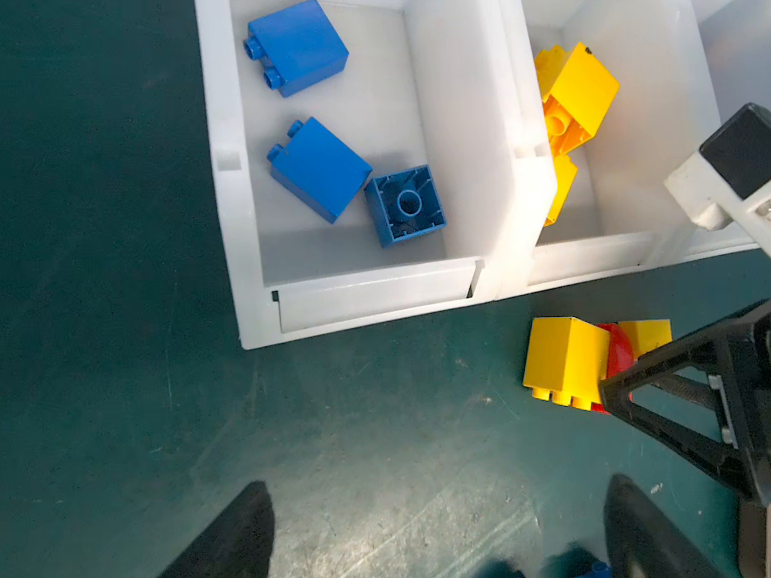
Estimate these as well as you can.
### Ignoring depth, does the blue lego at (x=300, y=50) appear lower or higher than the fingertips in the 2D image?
Higher

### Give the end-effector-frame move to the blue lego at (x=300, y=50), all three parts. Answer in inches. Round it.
3 inches left, 3 inches up, 7 inches forward

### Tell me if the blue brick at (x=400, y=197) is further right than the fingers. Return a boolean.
False

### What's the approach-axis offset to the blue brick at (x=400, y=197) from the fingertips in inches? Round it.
Roughly 6 inches

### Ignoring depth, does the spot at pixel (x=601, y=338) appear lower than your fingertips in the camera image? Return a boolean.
False

